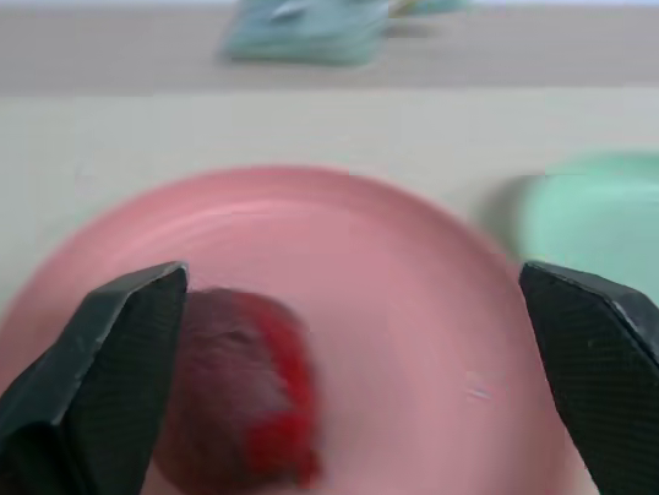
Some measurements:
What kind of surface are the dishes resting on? They are resting on a pale, light-coloured flat surface.
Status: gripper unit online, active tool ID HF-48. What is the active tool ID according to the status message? The ID is HF-48.
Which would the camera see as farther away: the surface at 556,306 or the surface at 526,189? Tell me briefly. It's the surface at 526,189.
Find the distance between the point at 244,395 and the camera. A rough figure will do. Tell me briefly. Estimated at 12 cm.
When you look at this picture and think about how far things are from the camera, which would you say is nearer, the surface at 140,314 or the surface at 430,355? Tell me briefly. That would be the surface at 140,314.
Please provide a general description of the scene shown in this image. A dark red, rounded object with a brighter red section rests on a pink plate between two dark gripper fingers. Part of a mint green dish is visible to the right, and a pale teal item lies in the background. The image is rather blurry.
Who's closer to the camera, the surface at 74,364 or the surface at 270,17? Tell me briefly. The closer one is the surface at 74,364.
